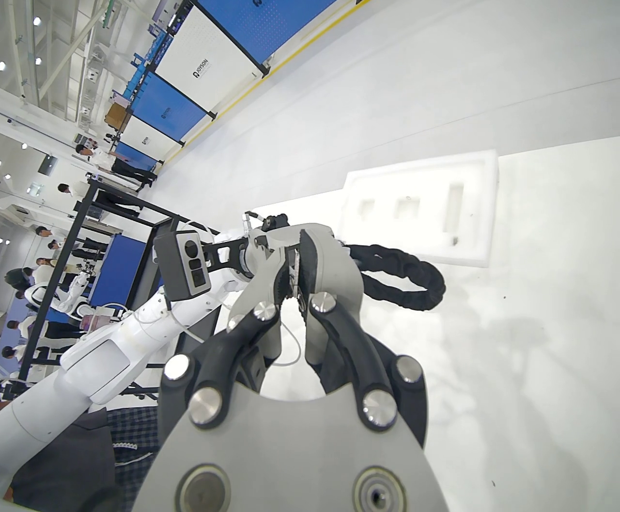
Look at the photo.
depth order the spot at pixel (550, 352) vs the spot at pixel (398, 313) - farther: spot at pixel (398, 313)
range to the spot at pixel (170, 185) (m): 5.10
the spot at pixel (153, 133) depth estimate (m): 5.02
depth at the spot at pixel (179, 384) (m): 0.07
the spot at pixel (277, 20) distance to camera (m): 2.49
